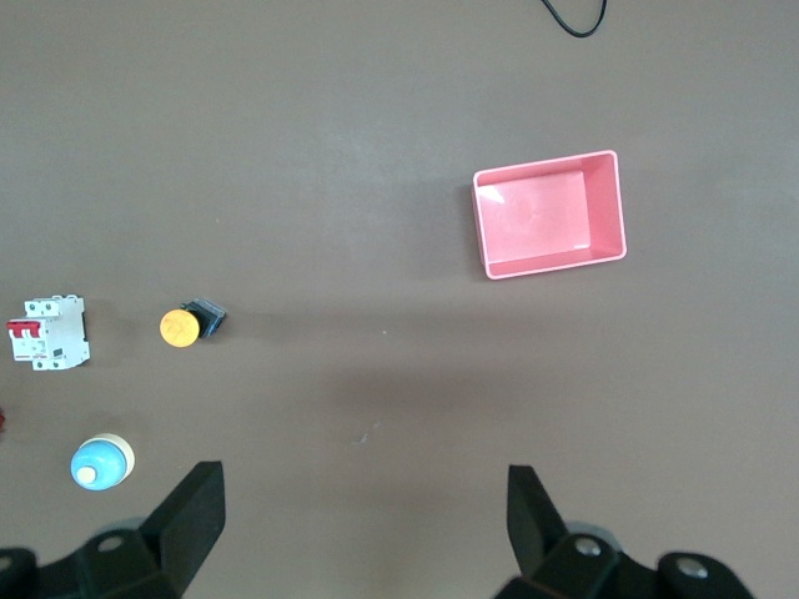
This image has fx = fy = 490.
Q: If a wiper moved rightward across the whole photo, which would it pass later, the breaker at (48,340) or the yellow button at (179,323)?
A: the yellow button
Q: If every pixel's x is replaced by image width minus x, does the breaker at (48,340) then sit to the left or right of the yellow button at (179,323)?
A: right
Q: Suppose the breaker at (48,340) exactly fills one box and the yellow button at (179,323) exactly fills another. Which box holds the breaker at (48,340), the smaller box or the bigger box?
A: the bigger box
